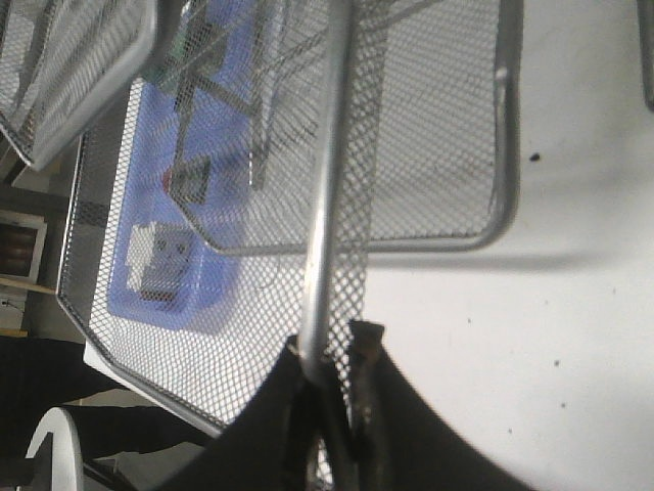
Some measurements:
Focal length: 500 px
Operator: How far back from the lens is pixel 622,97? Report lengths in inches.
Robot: The depth of pixel 622,97 is 7.2 inches.
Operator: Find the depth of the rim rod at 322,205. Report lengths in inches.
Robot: The rim rod at 322,205 appears at a camera distance of 3.8 inches.
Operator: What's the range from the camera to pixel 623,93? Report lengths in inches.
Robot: In camera coordinates, pixel 623,93 has a depth of 7.2 inches.
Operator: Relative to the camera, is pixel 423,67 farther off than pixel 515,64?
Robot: yes
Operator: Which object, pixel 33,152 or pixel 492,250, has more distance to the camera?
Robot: When pixel 33,152 and pixel 492,250 are compared by camera distance, the farther is pixel 33,152.
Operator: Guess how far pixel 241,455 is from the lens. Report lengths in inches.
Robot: The picture puts pixel 241,455 at a depth of 2.7 inches.
